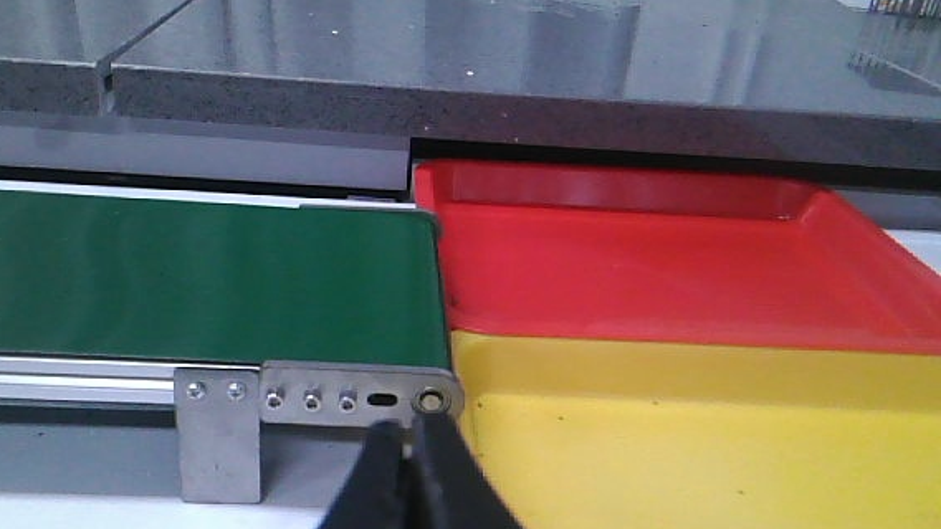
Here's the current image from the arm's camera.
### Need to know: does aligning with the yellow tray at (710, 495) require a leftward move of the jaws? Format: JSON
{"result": false}

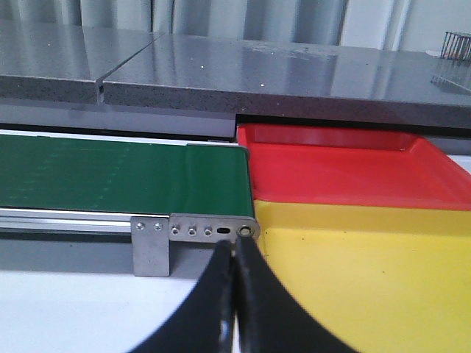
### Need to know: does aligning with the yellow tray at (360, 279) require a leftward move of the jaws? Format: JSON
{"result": false}

